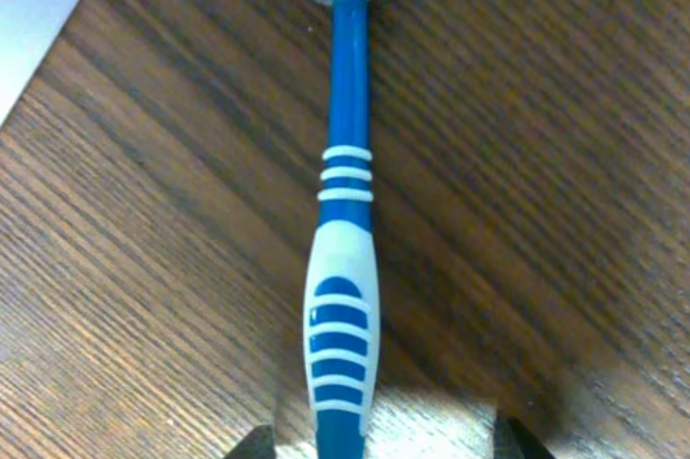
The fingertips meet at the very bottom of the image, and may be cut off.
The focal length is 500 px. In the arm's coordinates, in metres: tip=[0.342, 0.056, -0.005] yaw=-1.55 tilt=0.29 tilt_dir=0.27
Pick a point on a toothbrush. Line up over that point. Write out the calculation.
Toothbrush: at (338, 328)
Spot straight below the gripper: (364, 454)
Error right in the image ≈ -0.004 m
Error up in the image ≈ 0.026 m
Image right, in the arm's axes = (cos(yaw), sin(yaw)) = (cos(-1.55), sin(-1.55)) = (0.021, -1.000)
Image up, in the arm's axes = (-sin(yaw), cos(yaw)) = (1.000, 0.021)
Move = error right × image right + error up × image up = -0.004 × (0.021, -1.000) + 0.026 × (1.000, 0.021) = (0.026, 0.005) m
New position = tip + move = (0.342, 0.056) + (0.026, 0.005) = (0.368, 0.061) m
Distance to move = √(0.026² + 0.005²) = 0.026 m
Lined up before the move (within 0.02 m)? 0.026 ≥ 0.02, so no
